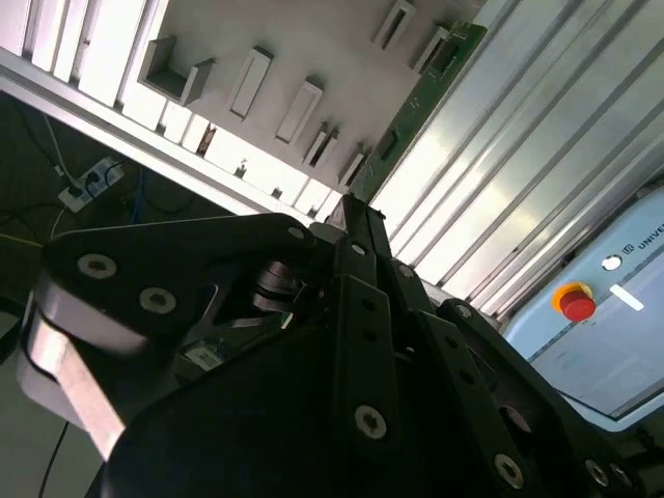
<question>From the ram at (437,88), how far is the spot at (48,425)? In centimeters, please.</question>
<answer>My estimate is 186.1 centimeters.</answer>
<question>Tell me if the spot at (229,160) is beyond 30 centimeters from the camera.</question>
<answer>yes</answer>
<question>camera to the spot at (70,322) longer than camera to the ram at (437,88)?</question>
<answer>no</answer>
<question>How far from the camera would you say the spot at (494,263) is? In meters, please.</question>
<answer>Close to 0.429 meters.</answer>
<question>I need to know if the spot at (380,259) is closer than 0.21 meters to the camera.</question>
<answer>yes</answer>
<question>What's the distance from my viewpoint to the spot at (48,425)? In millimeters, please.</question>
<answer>1496 millimeters from the camera.</answer>
